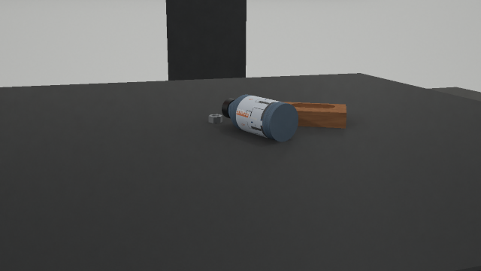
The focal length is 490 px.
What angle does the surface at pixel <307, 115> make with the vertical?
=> about 1°
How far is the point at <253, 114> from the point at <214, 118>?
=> about 11.2 cm
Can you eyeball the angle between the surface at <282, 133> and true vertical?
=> about 0°
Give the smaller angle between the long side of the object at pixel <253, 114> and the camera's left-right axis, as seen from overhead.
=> about 52°
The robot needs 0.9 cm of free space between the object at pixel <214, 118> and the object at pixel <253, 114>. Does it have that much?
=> yes
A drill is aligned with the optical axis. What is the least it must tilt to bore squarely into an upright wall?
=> about 15°
